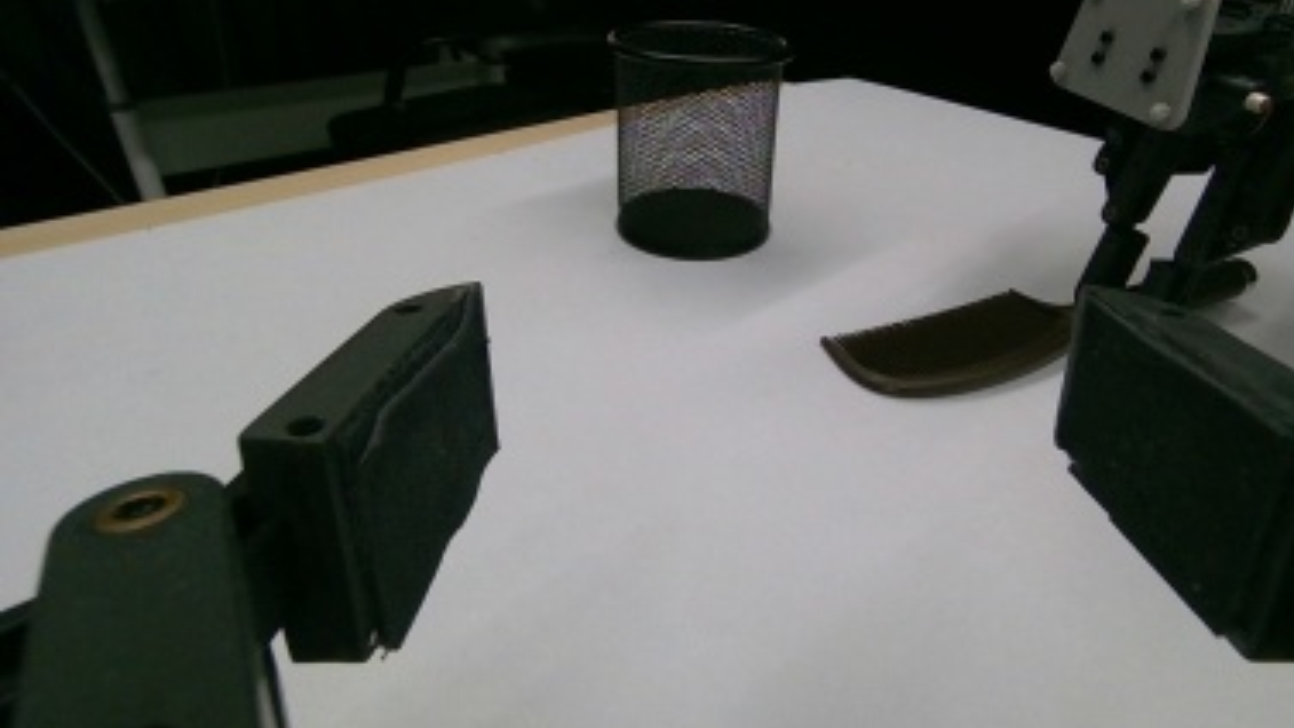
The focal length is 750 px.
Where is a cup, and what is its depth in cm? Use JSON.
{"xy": [698, 135], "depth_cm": 34.3}
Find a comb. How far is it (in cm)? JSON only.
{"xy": [952, 341], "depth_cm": 31.4}
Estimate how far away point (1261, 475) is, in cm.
7.3
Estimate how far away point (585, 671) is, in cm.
18.2
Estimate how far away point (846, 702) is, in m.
0.179
